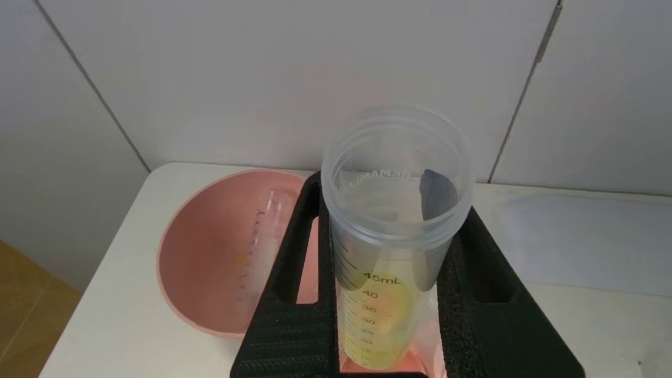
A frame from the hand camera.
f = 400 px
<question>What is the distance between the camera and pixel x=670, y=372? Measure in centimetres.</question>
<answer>roughly 29.9 centimetres</answer>
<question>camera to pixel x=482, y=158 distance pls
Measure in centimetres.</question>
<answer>roughly 40.3 centimetres</answer>
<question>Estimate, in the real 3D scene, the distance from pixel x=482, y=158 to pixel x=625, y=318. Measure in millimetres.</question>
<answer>roughly 189 millimetres</answer>
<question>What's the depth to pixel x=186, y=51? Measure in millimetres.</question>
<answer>roughly 344 millimetres</answer>
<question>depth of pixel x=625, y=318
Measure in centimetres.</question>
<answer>roughly 32.8 centimetres</answer>
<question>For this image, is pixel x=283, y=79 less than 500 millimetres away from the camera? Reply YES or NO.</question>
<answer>YES</answer>
